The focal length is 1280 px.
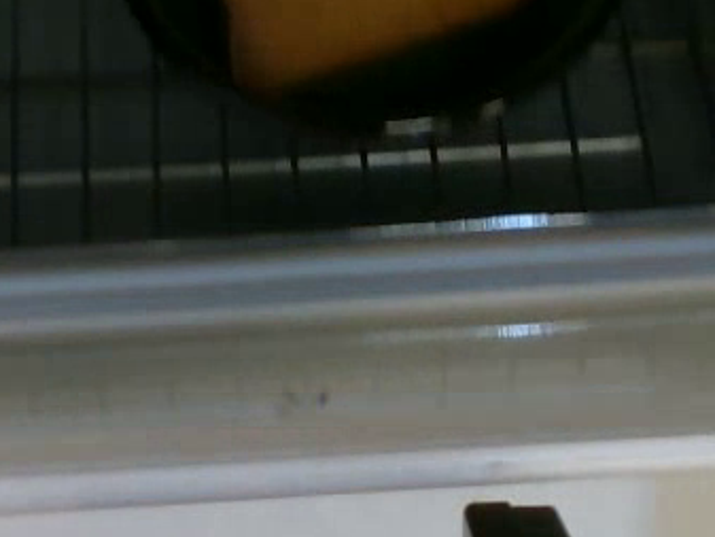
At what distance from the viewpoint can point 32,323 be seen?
38.0 cm

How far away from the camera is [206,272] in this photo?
383 mm

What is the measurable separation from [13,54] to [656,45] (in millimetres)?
239

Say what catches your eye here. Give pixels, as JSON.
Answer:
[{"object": "door glass", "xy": [240, 393]}]

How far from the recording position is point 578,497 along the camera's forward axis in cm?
43.5

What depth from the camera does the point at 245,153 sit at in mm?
477

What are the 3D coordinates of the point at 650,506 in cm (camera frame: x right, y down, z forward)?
(9.8, 8.0, 43.4)

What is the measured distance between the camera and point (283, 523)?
425 millimetres

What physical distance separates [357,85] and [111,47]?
10.9 centimetres

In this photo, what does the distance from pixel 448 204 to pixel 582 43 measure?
0.072 m

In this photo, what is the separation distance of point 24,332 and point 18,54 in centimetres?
15.1

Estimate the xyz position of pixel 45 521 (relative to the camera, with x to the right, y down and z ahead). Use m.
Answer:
(-0.105, 0.085, 0.422)

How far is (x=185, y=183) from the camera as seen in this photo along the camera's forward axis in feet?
1.543

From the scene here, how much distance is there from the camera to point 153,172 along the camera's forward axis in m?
0.471

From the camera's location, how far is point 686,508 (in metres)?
0.434
